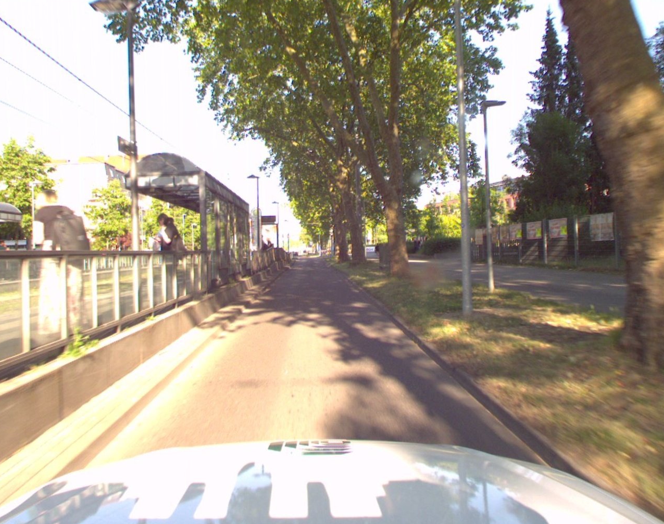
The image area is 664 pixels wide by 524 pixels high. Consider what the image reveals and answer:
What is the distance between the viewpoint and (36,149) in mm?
39715

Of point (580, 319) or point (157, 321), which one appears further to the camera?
point (580, 319)

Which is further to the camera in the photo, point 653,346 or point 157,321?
point 157,321

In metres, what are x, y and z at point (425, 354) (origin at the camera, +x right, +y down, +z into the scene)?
(1.30, 1.28, 7.29)

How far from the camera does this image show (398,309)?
35.6 feet

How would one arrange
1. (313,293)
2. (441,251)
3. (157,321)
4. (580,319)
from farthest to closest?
(441,251), (313,293), (580,319), (157,321)

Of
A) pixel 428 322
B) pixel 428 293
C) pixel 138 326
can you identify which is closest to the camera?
pixel 138 326

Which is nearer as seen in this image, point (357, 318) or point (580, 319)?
point (580, 319)

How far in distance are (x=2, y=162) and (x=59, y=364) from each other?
41516 mm

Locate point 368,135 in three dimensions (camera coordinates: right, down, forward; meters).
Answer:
(1.17, -4.17, 16.81)

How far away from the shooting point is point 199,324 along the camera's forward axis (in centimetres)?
894

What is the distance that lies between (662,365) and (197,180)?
9.35 m

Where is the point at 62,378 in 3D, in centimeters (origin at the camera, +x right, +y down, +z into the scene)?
(-226, 95, 411)

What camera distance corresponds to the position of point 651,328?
15.4 feet

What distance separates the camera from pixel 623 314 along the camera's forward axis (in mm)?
5016

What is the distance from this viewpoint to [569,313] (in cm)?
809

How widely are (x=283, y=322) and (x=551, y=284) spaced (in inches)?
290

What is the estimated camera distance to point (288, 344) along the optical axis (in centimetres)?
788

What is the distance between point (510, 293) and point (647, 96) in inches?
273

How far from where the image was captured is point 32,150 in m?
39.9

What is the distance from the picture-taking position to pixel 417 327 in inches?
348

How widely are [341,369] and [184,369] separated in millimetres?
1967

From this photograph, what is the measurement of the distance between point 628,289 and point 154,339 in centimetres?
548
